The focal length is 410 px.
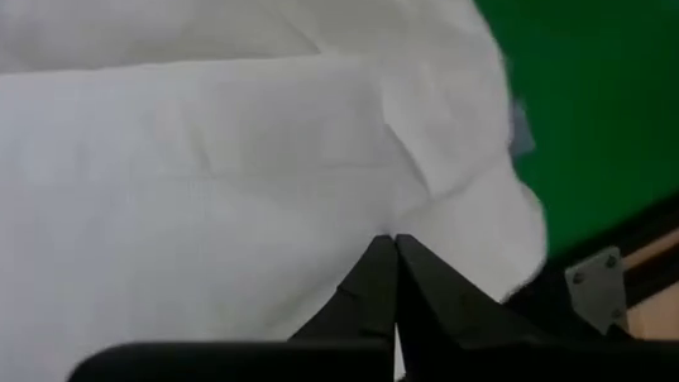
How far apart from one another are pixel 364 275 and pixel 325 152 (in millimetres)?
122

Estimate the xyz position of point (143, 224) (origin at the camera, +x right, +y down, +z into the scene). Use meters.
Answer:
(-0.089, 0.015, 0.189)

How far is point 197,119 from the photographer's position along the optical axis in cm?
18.9

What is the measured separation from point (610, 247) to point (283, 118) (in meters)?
0.302

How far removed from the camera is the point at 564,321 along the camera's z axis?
265 mm

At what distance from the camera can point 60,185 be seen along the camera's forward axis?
0.617 feet

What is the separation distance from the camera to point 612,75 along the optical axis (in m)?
0.293

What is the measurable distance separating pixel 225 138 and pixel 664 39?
0.326 m

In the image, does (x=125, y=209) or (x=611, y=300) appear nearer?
(x=125, y=209)

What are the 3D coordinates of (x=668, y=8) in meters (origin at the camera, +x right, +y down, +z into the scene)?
(0.241, -0.134, 0.286)

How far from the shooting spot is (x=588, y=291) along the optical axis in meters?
0.332

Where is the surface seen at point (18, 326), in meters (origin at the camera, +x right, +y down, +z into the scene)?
(-0.142, 0.060, 0.185)

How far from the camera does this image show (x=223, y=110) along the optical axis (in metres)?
0.189

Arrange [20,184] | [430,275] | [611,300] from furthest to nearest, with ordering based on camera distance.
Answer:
[611,300] > [20,184] > [430,275]

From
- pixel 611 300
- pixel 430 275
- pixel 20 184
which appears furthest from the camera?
pixel 611 300

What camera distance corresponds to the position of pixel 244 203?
7.51 inches

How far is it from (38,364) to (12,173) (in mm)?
86

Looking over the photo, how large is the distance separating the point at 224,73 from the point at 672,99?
341 mm

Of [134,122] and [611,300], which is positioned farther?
[611,300]

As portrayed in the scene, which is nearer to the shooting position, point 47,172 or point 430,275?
point 430,275

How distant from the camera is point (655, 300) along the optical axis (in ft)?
1.229

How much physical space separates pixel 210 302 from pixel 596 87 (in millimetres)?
300

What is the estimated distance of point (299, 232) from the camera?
19.2 centimetres
